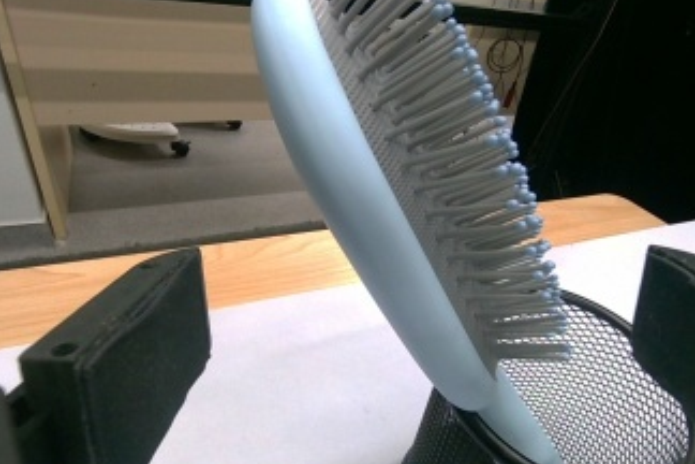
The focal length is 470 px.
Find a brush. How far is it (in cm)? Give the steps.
Location: (393, 127)
Opposite edges: (350, 257), (525, 182)
Apparent span = √((525 - 350)² + (257 - 182)²) = 190 px
Physical span ≈ 4.0 cm
Depth = focal length · physical span / apparent span = 470 · 4.0 / 190 = 9.9 cm
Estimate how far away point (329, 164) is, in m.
0.08
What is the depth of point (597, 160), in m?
1.43
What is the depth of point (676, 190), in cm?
128.3
